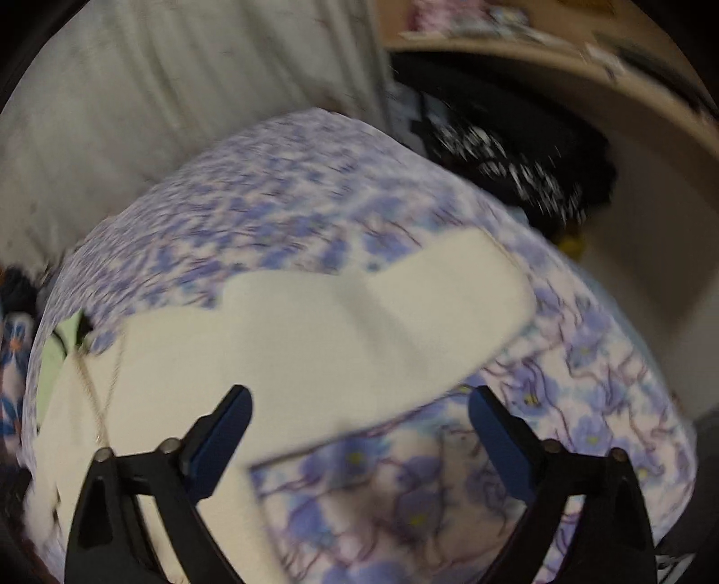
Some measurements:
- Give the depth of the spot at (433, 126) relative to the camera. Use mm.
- approx. 769 mm
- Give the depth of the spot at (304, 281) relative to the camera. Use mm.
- approx. 276 mm
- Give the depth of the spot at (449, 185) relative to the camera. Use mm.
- approx. 386 mm
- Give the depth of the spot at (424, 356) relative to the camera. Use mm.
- approx. 257 mm
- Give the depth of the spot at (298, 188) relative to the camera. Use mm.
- approx. 482 mm
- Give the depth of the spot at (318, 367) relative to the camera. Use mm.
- approx. 238 mm
